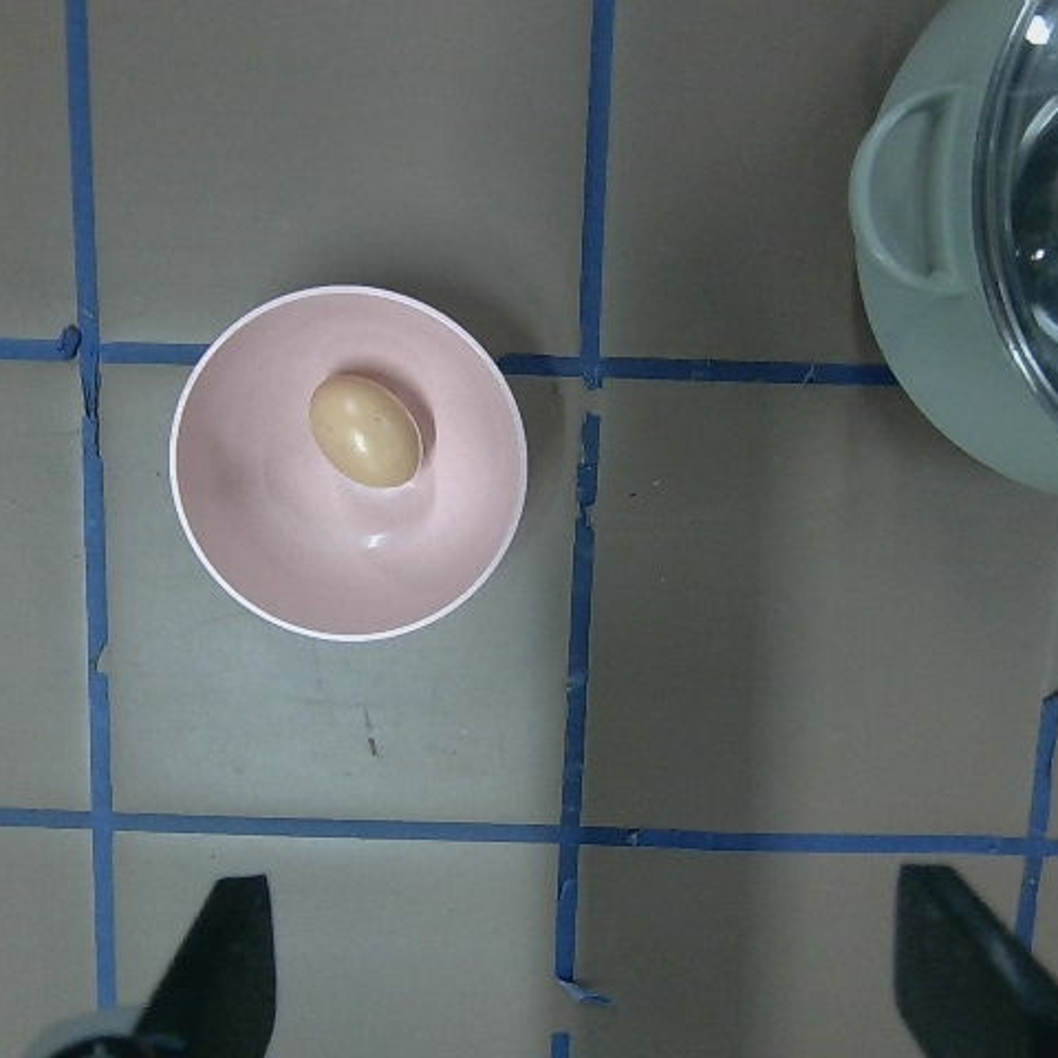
For the egg, the width is 4 centimetres.
The actual length of the egg is close to 6 centimetres.
